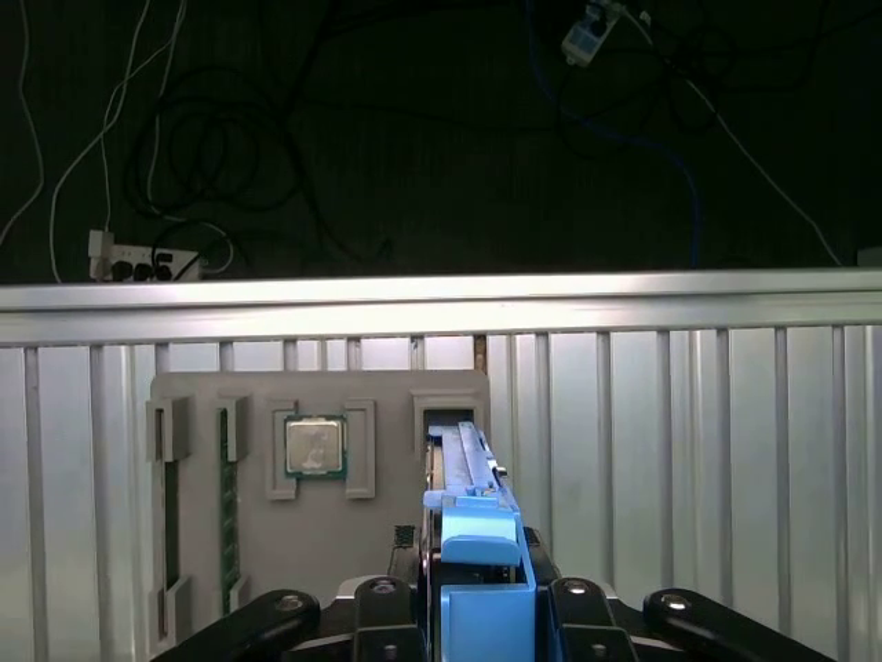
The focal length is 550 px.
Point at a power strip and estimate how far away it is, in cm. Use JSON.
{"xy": [115, 262], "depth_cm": 113.5}
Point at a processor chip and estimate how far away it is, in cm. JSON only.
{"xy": [313, 437], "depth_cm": 32.2}
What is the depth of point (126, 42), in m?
1.145
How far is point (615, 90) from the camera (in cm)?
119.0
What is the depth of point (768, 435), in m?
0.358
